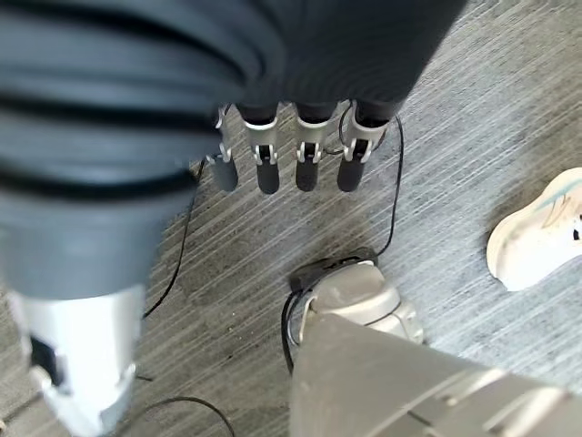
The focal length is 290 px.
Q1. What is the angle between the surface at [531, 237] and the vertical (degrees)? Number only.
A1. 75

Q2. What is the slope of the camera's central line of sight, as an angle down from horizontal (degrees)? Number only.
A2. 89

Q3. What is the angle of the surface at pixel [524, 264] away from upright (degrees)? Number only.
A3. 76

